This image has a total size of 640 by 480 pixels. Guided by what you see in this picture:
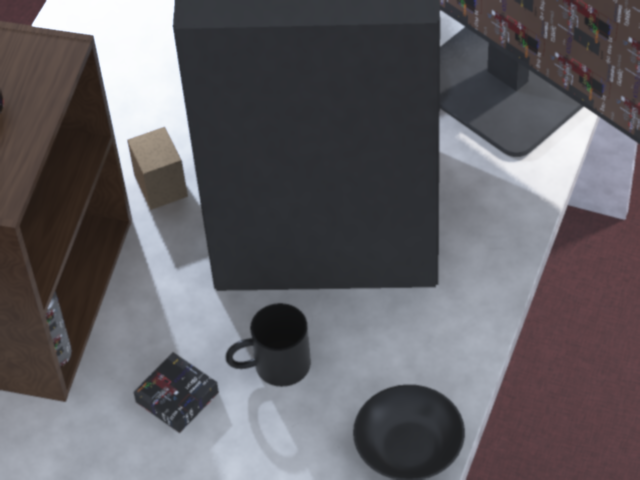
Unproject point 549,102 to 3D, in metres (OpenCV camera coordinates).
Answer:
(0.320, -0.192, 2.639)

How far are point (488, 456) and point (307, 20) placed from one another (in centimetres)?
114.9

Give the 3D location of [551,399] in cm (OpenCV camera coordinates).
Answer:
(37.7, 26.0, 308.5)

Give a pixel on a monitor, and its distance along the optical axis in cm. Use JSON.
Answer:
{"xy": [540, 67], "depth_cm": 255.3}

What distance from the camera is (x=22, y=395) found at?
2.404 meters

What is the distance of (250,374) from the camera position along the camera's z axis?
2.407m

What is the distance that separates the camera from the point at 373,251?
2.412m

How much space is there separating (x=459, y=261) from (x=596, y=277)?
30.82 inches

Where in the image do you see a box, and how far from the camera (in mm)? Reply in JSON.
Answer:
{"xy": [176, 392], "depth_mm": 2364}

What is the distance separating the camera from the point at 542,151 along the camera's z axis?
2.601 m

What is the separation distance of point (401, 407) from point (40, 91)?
0.590 meters

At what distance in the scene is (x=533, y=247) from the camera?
8.217ft

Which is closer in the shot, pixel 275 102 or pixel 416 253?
pixel 275 102

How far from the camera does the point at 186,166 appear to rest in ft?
8.576

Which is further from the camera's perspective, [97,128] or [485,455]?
[485,455]

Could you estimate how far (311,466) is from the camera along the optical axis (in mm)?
2323

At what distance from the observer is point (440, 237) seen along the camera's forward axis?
252.1cm

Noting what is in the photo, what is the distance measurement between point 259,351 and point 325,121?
320 millimetres

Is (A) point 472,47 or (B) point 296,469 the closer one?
(B) point 296,469
